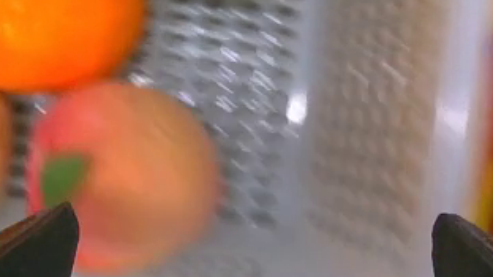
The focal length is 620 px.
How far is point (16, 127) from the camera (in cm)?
26.9
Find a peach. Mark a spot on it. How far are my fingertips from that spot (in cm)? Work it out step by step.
Where the fingertips would meet: at (252, 223), depth ≈ 14.9 cm
Peach: at (127, 152), depth ≈ 20.9 cm
Forward = object depth - fingertip depth = 20.9 - 14.9 = 6.0 cm
Right of the fingertips ≈ -4.5 cm
Down from the fingertips ≈ -1.7 cm
Distance = √(forward² + right² + down²) = √(6.0² + (-4.5)² + (-1.7)²) = 7.7 cm
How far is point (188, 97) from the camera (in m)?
0.289
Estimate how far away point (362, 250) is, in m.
0.237
